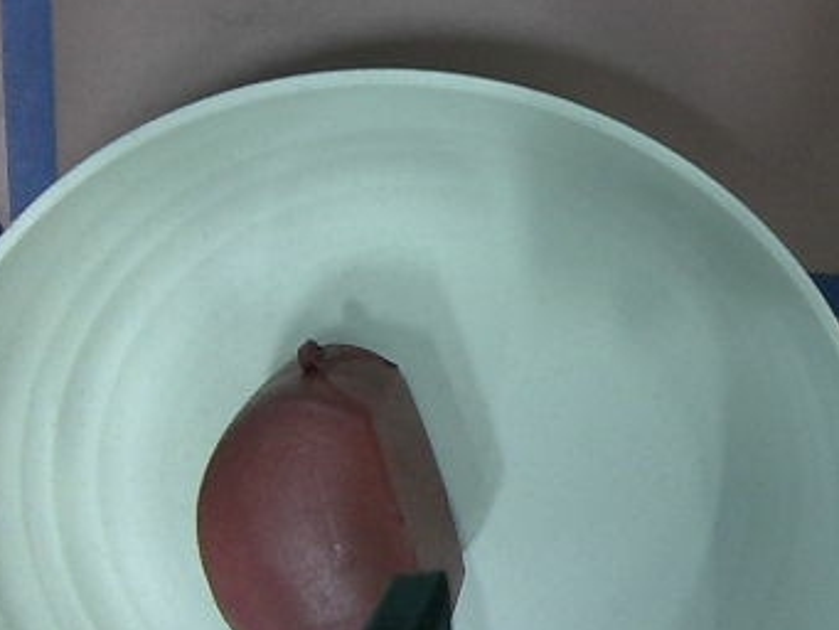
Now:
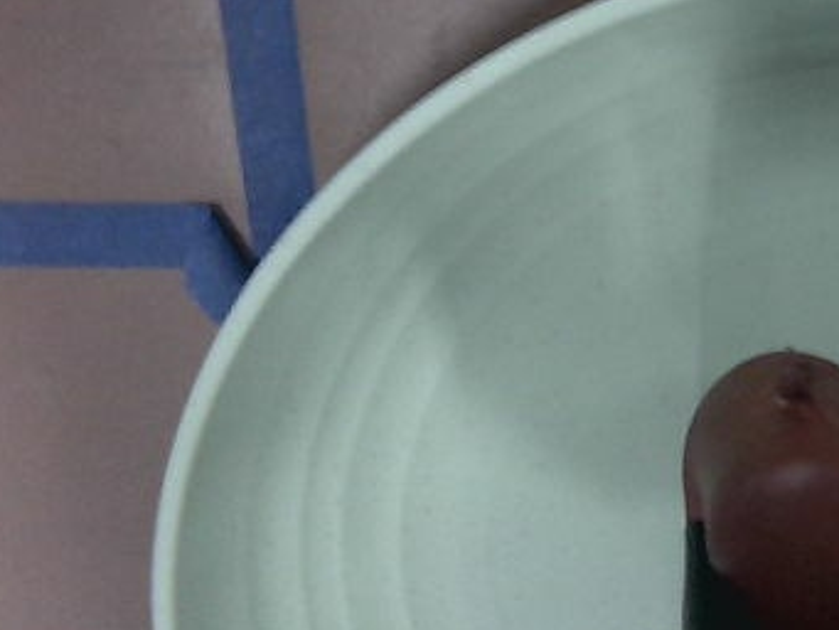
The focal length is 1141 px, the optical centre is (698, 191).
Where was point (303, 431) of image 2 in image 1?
[28, 365]
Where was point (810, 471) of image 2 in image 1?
[334, 395]
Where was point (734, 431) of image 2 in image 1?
[301, 373]
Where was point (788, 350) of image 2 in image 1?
[376, 337]
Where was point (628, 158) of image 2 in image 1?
[266, 197]
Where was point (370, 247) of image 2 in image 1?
[78, 239]
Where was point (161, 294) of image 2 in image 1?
out of view
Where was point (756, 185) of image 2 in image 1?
[355, 222]
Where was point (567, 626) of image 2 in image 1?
hidden
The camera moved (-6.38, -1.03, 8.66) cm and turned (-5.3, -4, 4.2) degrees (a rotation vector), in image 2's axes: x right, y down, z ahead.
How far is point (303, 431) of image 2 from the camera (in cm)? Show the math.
Match in image 1: (28, 365)
Lens distortion: small
Without the rotation = (28, 365) rotated by (5.3, 4, -4.2) degrees = (148, 297)
Shift in x = 148 - 303 = -155 px
Pixels from centre = 148 - 698 = -550 px
Depth = (focal length * move right - pixels from centre * move ahead) / shift = (1141 * (-6.38) - (-550) * 8.66) / (-155) = (-7279.58 - (-4763)) / (-155) = -2516.58 / (-155) = 16.2 cm
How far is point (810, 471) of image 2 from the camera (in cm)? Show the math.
Match in image 1: (334, 395)
Lens distortion: small
Without the rotation = (334, 395) rotated by (5.3, 4, -4.2) degrees = (436, 307)
Shift in x = 436 - 810 = -374 px
Pixels from centre = 436 - 698 = -262 px
Depth = (focal length * move right - pixels from centre * move ahead) / shift = (1141 * (-6.38) - (-262) * 8.66) / (-374) = (-7279.58 - (-2268.92)) / (-374) = -5010.66 / (-374) = 13.4 cm
